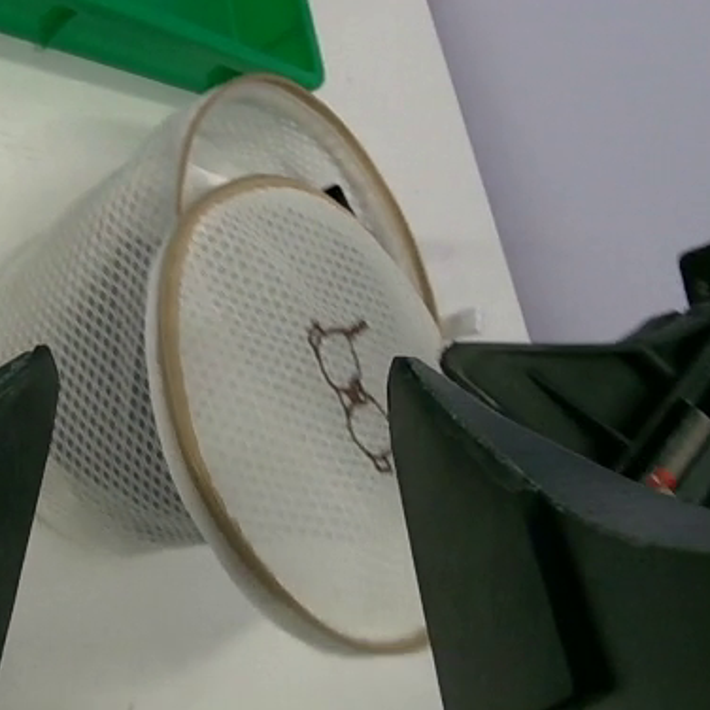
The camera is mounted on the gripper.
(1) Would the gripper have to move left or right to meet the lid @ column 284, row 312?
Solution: Right.
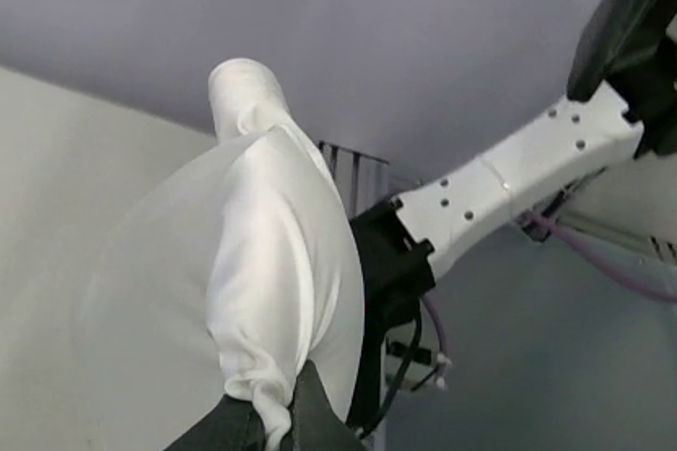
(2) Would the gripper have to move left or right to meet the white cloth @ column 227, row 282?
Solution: Left.
